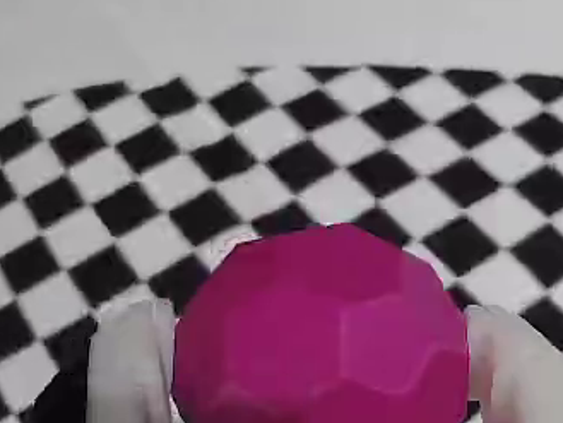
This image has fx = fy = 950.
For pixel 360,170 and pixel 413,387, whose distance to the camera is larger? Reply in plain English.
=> Pixel 360,170 lies farther out.
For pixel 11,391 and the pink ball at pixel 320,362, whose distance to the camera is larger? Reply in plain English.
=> Pixel 11,391 lies farther out.
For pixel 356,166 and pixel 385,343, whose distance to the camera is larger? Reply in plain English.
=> Pixel 356,166 lies farther out.
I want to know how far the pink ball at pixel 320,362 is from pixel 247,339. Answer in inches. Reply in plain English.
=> About 0.4 inches.
